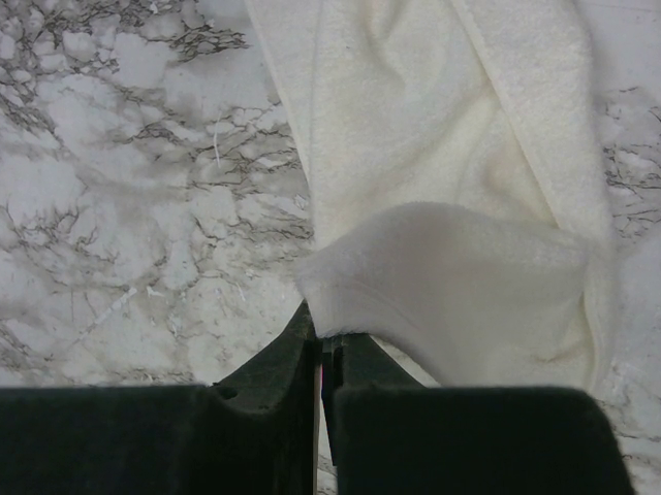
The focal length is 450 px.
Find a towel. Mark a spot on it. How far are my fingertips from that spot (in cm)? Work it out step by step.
Where the fingertips would meet: at (328, 305), depth ≈ 14.9 cm
Towel: at (432, 88), depth ≈ 26.3 cm
Forward = object depth - fingertip depth = 26.3 - 14.9 = 11.4 cm
Right of the fingertips ≈ 5.6 cm
Down from the fingertips ≈ -11.4 cm
Distance = √(forward² + right² + down²) = √(11.4² + 5.6² + (-11.4)²) = 17.1 cm
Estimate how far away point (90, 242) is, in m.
0.392
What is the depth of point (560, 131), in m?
0.242
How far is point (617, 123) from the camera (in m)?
0.241
